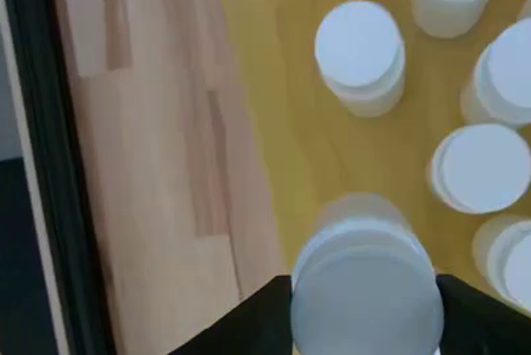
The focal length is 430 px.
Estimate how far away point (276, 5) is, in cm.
25.3
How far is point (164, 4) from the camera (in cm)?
26.6
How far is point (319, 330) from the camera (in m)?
0.097
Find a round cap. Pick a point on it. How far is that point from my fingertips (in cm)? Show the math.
Where the fingertips would meet: pixel (369, 297), depth ≈ 11.0 cm
Round cap: pixel (357, 37), depth ≈ 17.8 cm
Ahead = object depth - fingertip depth = 17.8 - 11.0 = 6.8 cm
Right of the fingertips ≈ 0.1 cm
Down from the fingertips ≈ -9.6 cm
Total distance = sqrt(ahead^2 + right^2 + down^2) = sqrt(6.8^2 + 0.1^2 + (-9.6)^2) = 11.8 cm
